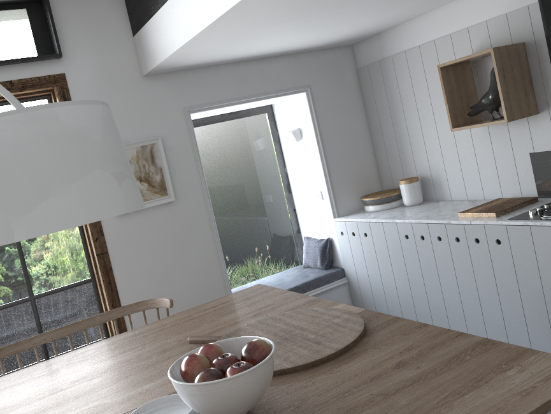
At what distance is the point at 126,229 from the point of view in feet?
12.7

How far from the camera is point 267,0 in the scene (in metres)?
2.64

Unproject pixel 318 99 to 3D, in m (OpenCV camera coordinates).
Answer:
(0.36, -0.89, 4.67)

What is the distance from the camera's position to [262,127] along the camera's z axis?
5.08 metres

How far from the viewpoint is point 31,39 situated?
369 centimetres

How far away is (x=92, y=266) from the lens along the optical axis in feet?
12.8

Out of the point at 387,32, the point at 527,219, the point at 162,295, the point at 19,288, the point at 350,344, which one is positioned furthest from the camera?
the point at 387,32

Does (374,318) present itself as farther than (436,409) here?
Yes

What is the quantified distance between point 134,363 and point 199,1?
1.81 meters

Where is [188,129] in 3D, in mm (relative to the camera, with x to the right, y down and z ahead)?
(-645, -568, 4102)

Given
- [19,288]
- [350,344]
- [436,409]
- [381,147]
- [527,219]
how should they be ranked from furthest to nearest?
1. [381,147]
2. [19,288]
3. [527,219]
4. [350,344]
5. [436,409]

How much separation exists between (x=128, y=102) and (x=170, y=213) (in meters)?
0.84

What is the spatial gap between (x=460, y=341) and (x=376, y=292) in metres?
2.69

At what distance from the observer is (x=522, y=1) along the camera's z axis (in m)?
3.43

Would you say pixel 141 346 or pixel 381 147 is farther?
pixel 381 147

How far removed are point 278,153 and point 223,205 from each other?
72 centimetres

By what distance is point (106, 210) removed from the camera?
1.30 m

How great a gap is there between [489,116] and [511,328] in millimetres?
1394

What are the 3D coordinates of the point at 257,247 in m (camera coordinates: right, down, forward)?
(-0.16, 0.36, 5.05)

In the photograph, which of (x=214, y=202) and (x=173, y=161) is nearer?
(x=173, y=161)

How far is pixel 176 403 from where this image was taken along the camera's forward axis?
5.89ft

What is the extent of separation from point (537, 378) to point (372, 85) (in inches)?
141

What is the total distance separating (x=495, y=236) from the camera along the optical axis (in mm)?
3346
